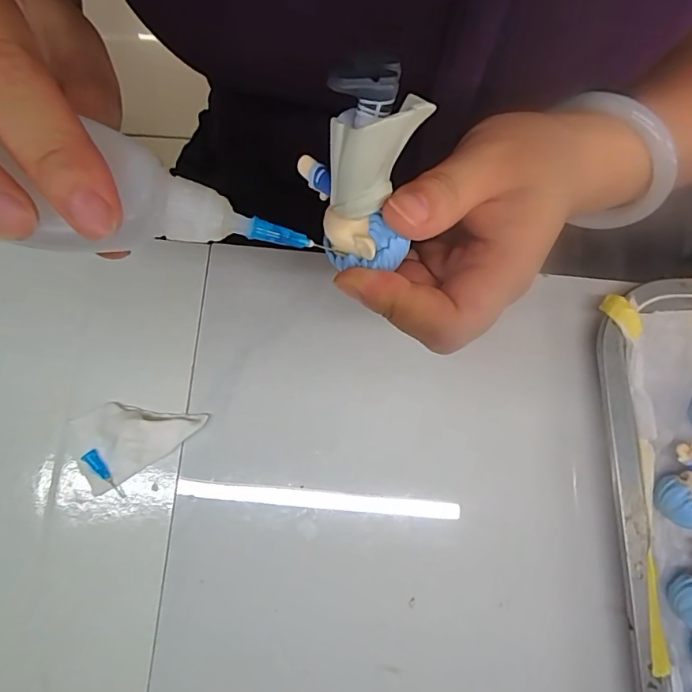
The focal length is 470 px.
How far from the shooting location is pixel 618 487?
0.24 m

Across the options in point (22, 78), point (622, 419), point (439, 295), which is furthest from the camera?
point (622, 419)

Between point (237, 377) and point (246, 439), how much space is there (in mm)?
34

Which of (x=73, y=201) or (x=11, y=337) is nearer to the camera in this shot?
(x=73, y=201)

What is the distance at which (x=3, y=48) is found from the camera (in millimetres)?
102

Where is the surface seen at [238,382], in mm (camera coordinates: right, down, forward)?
(-59, 20, 262)

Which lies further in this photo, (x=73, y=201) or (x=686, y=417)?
(x=686, y=417)

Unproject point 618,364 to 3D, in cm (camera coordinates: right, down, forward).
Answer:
(14.3, 1.0, 24.8)

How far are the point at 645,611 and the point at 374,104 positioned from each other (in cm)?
25.3

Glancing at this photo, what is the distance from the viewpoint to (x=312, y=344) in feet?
0.87

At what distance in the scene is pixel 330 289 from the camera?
267mm

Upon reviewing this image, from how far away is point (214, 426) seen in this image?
0.845ft

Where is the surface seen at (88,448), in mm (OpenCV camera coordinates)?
(-135, 54, 248)

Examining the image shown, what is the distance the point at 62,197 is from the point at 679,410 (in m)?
0.30

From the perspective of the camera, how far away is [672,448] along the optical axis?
0.830 ft

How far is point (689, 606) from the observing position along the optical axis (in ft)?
0.75

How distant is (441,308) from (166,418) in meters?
0.17

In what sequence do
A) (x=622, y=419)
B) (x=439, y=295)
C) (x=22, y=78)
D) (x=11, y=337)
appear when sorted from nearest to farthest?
(x=22, y=78) < (x=439, y=295) < (x=622, y=419) < (x=11, y=337)

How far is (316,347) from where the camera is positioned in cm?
26.6

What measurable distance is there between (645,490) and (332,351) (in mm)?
175

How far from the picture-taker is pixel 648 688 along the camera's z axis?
0.724ft
